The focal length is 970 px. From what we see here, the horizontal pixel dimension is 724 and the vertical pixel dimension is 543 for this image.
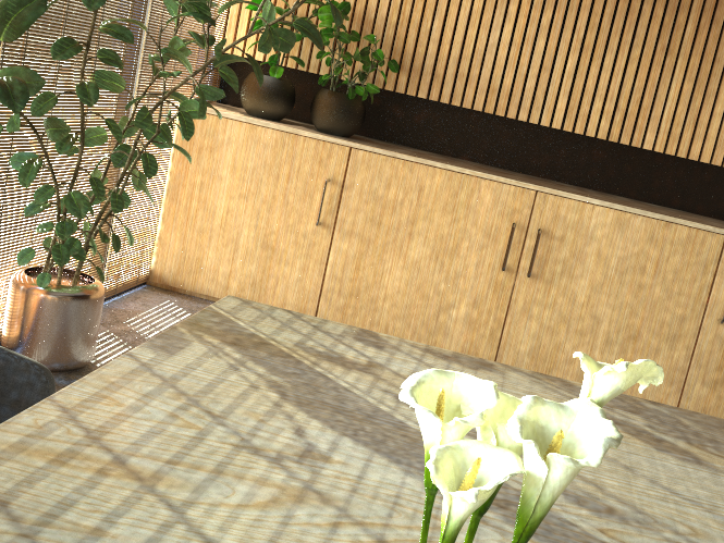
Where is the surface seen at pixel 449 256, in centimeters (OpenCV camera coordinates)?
(57, -10, 628)

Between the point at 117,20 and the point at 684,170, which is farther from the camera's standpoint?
the point at 684,170

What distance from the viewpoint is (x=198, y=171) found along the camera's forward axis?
651 cm

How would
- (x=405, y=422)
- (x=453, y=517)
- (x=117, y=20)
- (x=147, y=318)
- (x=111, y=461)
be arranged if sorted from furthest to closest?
(x=147, y=318) → (x=117, y=20) → (x=405, y=422) → (x=111, y=461) → (x=453, y=517)

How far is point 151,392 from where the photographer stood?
2193 mm

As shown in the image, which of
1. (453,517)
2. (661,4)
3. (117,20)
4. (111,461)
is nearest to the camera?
(453,517)

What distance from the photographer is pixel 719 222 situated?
6.39 meters

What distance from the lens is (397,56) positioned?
22.1ft

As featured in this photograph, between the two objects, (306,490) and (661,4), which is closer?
(306,490)

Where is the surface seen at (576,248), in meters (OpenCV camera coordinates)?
(1.38, -0.15, 6.12)

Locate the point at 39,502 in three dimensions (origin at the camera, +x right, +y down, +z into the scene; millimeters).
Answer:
(-523, 376, 1615)

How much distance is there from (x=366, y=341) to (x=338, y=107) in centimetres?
367

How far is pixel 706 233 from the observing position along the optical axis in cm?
595

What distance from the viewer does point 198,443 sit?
1968mm

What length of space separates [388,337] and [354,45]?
163 inches

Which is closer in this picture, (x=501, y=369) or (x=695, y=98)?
(x=501, y=369)

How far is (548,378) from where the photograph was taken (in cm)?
298

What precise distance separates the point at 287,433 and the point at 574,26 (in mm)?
5269

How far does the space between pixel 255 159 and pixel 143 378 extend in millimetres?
4270

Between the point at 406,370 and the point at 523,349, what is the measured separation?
3664 millimetres

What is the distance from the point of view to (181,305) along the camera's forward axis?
6.40 metres

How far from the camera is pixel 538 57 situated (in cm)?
656

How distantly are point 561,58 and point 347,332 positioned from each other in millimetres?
4125
